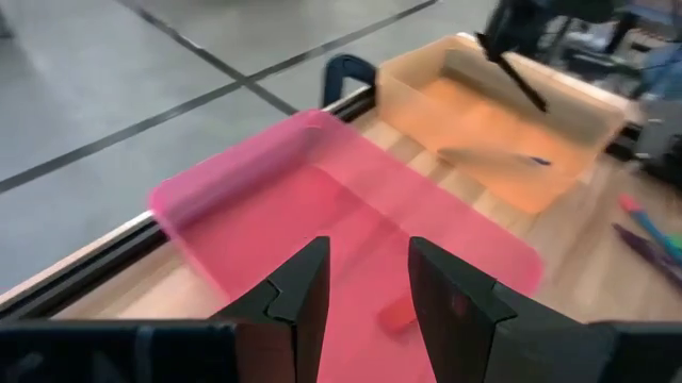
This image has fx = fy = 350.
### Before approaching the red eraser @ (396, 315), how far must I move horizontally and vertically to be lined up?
3.2 centimeters to the right; 12.9 centimeters down.

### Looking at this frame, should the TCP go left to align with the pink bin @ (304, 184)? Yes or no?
Yes.

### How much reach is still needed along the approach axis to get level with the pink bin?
About 25.2 centimeters.

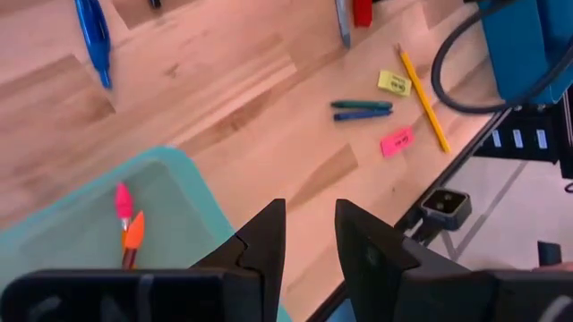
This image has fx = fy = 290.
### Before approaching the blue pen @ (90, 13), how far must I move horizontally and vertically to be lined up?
14.0 centimeters to the left; 8.4 centimeters up.

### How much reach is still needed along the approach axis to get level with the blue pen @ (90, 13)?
About 11.3 centimeters.

